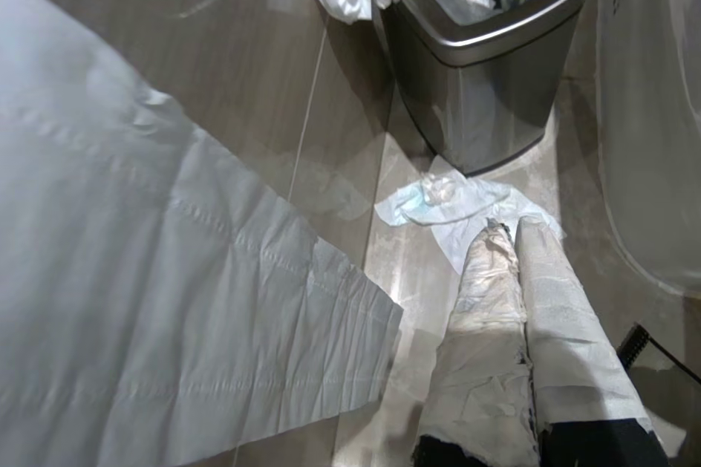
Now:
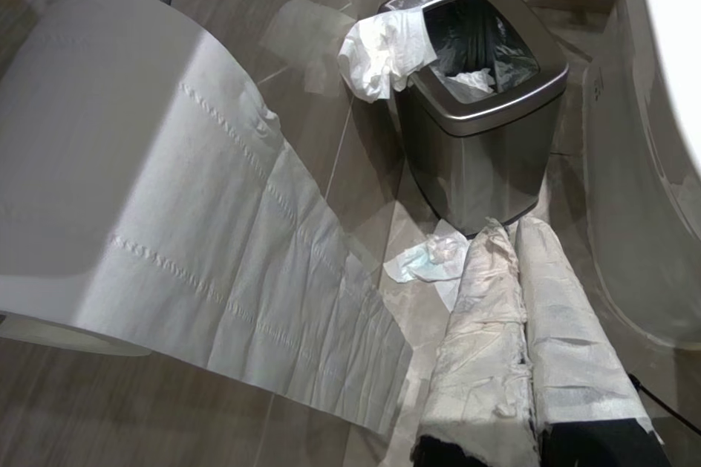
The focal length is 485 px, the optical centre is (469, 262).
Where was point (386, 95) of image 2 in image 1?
[367, 13]
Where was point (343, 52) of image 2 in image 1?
out of view
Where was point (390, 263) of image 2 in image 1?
[381, 204]
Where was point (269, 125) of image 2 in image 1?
[159, 113]
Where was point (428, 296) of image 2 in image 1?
[424, 241]
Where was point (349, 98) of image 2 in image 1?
[323, 17]
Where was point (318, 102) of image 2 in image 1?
[283, 25]
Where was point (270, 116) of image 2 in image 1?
[157, 99]
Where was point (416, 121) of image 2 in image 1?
[405, 39]
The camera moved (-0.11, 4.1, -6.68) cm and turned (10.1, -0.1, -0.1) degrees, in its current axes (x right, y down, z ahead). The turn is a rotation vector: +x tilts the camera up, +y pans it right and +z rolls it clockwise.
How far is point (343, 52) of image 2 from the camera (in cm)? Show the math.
In image 1: out of view, so can't triangulate
Depth by eye: about 53.6 cm
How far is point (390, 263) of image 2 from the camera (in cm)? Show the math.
In image 1: (381, 204)
Lens distortion: small
With the camera's turn undone = (381, 204) rotated by (-10.1, 0.1, 0.1) degrees = (382, 290)
Disparity in y = 290 - 263 = 27 px
Pixels from centre = 290 - 262 = 28 px
Depth = (focal length * move down - pixels from centre * move ahead) / disparity = (485 * 4.1 - 28 * (-6.68)) / 27 = (1988.5 - (-187.04)) / 27 = 2175.54 / 27 = 80.6 cm
